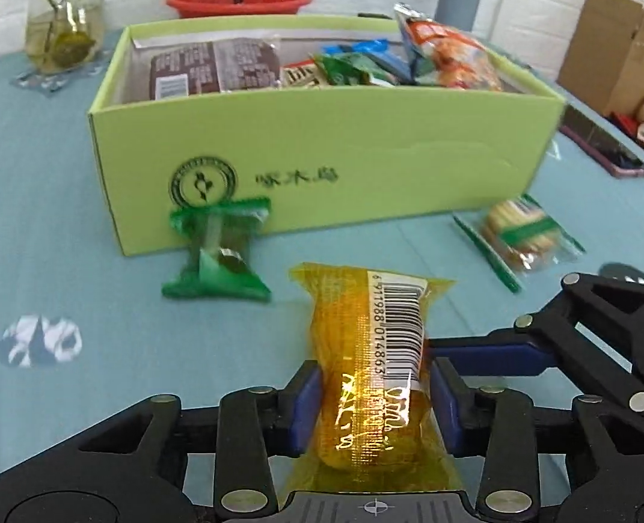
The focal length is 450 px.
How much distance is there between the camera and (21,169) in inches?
11.61

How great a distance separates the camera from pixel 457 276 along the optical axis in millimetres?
254

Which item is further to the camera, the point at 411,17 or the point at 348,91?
the point at 411,17

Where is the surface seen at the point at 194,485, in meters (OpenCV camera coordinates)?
(-0.052, 0.086, 0.154)

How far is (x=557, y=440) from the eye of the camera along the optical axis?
83mm

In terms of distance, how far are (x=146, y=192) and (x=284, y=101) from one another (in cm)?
8.3

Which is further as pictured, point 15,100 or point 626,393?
point 15,100

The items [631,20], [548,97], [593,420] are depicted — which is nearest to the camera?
[593,420]

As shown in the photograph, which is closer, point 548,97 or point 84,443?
point 84,443

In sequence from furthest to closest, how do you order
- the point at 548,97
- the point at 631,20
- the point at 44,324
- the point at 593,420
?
the point at 631,20
the point at 548,97
the point at 44,324
the point at 593,420

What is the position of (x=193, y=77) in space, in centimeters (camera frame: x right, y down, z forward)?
(-8.1, -11.1, 25.1)

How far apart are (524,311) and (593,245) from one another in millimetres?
110

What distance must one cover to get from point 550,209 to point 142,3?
1.977ft

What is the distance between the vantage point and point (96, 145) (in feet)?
0.614

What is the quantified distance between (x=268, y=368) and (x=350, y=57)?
199 mm

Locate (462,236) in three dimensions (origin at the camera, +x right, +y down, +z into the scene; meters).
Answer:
(0.090, -0.016, 0.281)

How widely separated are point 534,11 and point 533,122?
65.2cm

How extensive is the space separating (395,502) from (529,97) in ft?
0.840

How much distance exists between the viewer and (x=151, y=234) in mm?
234

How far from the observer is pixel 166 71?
25.7 centimetres

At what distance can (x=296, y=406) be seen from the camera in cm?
10.8

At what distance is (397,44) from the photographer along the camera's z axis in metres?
0.355

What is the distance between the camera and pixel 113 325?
207 mm
